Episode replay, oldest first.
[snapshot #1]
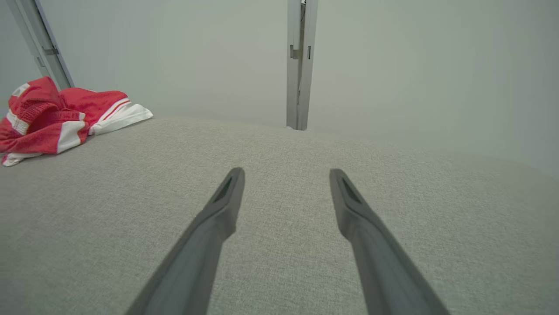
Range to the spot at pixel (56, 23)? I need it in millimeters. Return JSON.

{"answer_mm": 789}

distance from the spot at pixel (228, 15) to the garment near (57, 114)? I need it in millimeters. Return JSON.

{"answer_mm": 499}

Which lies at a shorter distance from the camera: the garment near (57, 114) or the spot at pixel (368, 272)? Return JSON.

{"answer": "spot at pixel (368, 272)"}

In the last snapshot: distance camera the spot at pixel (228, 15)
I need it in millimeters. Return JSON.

{"answer_mm": 639}

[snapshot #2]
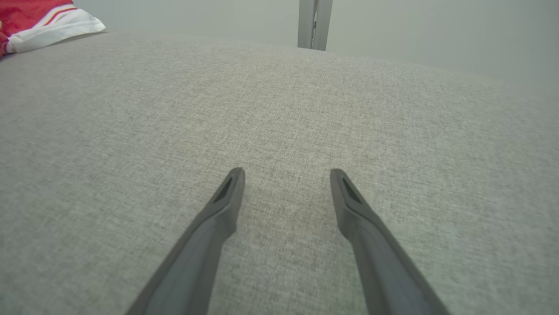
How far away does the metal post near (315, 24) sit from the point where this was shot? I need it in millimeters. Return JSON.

{"answer_mm": 532}

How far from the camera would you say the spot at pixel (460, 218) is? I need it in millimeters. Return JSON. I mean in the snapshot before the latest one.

{"answer_mm": 246}

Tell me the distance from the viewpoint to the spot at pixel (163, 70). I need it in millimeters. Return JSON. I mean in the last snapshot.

{"answer_mm": 209}

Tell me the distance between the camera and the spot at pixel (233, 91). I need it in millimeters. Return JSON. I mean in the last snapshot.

{"answer_mm": 180}

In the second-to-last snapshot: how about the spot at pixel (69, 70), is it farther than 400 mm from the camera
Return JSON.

{"answer": true}

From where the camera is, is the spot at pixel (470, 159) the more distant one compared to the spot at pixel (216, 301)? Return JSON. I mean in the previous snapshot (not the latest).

{"answer": true}

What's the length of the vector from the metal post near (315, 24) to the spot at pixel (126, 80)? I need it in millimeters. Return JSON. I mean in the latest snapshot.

{"answer_mm": 481}

